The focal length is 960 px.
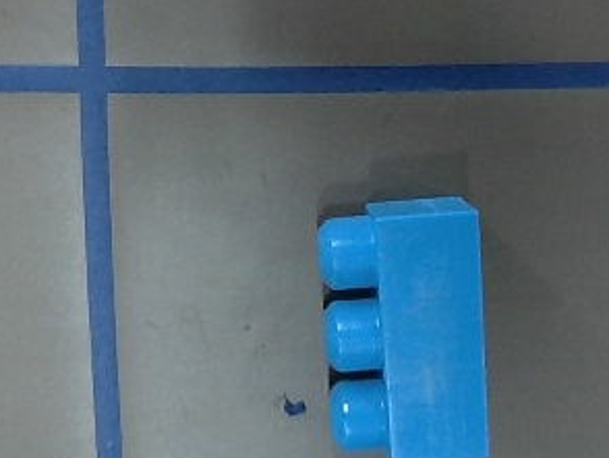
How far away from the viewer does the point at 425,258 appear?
0.339m

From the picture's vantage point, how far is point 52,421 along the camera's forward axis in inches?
14.82

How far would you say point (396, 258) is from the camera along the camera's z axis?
338 mm

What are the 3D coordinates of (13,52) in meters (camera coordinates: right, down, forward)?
(-0.106, -0.064, 0.348)

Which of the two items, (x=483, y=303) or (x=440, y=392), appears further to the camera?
(x=483, y=303)

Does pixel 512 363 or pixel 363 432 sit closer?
pixel 363 432

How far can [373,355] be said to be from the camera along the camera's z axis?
351mm

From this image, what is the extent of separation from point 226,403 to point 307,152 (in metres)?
0.104

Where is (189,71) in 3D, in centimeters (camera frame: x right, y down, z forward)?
(-4.2, -5.8, 35.2)

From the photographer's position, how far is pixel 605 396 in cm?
39.0

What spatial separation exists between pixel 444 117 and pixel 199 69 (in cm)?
9.3

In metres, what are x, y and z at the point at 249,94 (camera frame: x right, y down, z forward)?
(-0.020, -0.050, 0.356)

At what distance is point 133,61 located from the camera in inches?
13.82

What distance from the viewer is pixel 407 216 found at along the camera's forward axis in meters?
0.336

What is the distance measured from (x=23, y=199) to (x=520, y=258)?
0.628 ft

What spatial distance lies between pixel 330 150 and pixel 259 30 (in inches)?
2.04

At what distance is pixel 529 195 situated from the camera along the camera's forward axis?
37.1 centimetres

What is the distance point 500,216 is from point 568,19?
79 millimetres

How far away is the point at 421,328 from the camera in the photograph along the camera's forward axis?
344 millimetres

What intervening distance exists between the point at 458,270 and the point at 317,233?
0.052 metres

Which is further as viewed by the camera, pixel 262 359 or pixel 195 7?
pixel 262 359
